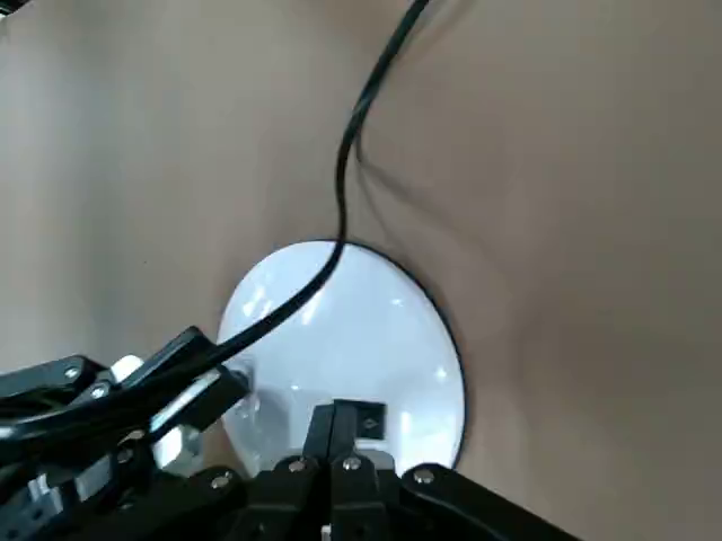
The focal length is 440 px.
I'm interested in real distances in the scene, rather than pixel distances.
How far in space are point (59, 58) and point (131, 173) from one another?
0.143 m

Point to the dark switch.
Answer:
(364, 419)

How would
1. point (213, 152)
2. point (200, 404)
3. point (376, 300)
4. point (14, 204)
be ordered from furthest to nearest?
point (14, 204)
point (213, 152)
point (376, 300)
point (200, 404)

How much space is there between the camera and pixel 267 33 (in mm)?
234

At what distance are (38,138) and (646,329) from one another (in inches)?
17.82

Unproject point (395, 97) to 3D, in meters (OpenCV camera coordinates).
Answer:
(0.015, -0.079, 0.195)

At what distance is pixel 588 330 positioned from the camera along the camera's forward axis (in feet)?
0.514

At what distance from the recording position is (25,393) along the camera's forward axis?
166 mm

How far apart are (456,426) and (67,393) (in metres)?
0.154

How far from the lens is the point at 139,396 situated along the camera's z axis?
0.145 metres

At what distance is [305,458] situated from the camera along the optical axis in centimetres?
11.3

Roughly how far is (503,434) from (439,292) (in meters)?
0.062

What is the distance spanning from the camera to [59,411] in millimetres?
135

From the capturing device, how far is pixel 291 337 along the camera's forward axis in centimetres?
21.3

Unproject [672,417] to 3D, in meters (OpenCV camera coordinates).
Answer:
(0.103, 0.048, 0.144)

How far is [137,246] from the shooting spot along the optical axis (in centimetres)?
29.7

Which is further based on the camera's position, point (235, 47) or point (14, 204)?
point (14, 204)

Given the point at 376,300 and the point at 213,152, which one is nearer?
the point at 376,300
